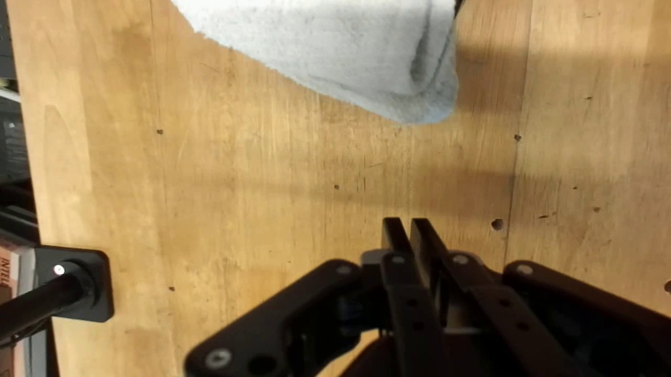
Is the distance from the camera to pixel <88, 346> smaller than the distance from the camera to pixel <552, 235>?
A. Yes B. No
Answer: B. No
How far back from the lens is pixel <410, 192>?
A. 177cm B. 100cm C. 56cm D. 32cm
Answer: D. 32cm
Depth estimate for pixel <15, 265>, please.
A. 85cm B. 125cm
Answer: A. 85cm
